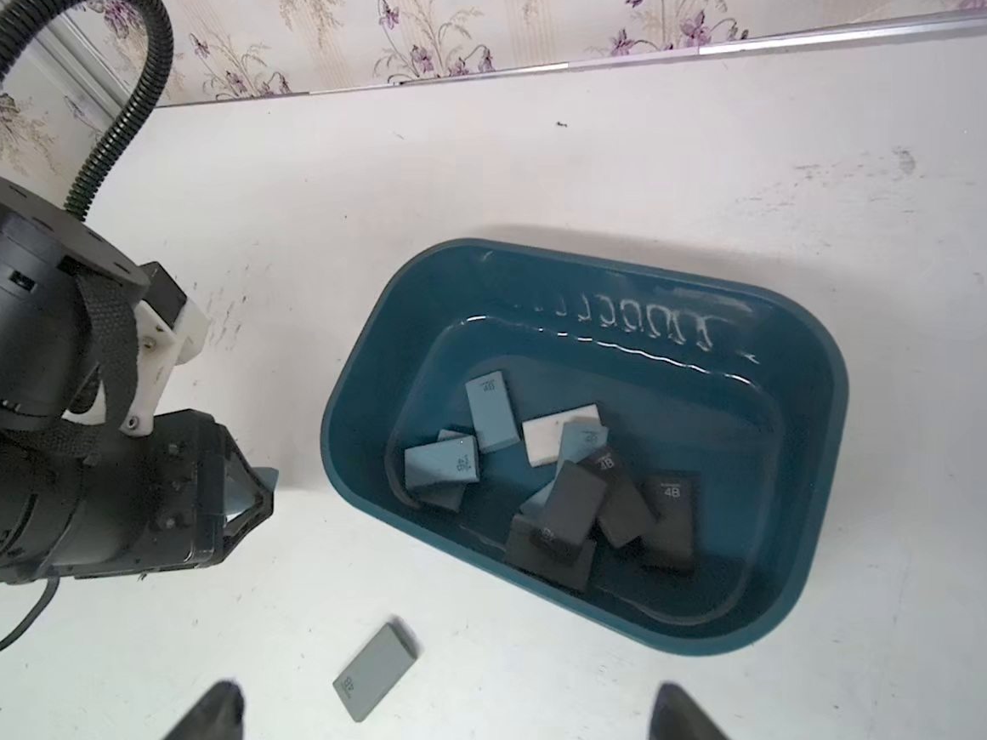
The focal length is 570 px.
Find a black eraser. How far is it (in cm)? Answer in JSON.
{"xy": [567, 515], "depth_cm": 29.0}
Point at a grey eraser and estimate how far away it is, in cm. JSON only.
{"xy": [386, 657], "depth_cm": 32.4}
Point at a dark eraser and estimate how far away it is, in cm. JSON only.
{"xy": [624, 515], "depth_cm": 29.2}
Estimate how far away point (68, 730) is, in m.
0.383
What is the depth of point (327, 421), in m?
0.331
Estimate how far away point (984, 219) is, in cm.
31.8
